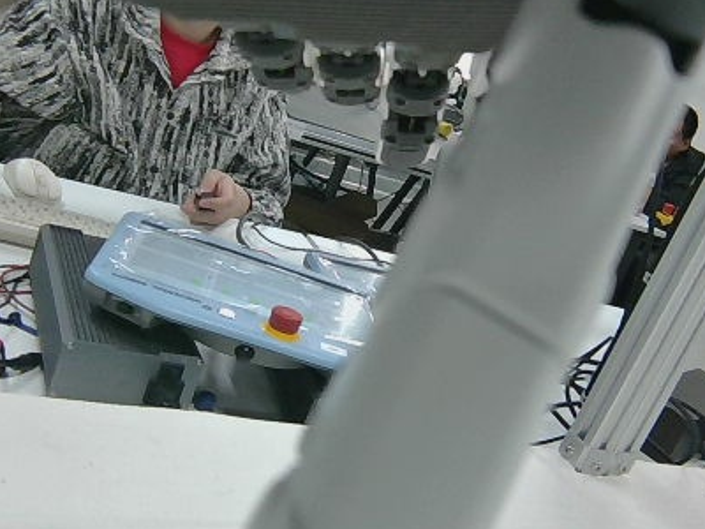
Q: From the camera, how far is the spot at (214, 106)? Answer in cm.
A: approximately 144.2 centimetres
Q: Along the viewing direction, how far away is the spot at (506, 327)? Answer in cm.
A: approximately 7.7 centimetres
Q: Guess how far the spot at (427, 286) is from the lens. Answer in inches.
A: approximately 3.2 inches
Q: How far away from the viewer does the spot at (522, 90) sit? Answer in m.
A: approximately 0.080 metres
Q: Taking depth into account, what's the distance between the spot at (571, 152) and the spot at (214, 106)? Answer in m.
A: approximately 1.417 metres
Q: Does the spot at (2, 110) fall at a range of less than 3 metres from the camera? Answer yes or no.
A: yes
